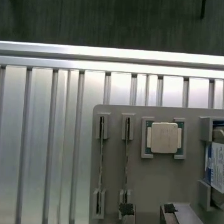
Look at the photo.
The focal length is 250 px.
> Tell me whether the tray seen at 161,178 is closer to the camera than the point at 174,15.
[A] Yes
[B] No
A
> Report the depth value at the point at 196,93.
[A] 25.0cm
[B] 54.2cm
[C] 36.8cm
C
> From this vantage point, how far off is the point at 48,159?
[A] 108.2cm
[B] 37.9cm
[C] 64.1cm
B
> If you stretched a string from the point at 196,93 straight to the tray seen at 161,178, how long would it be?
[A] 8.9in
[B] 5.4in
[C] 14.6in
B
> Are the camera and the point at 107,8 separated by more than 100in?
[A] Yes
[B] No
B
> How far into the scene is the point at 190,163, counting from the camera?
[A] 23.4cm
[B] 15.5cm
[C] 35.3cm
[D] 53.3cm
C
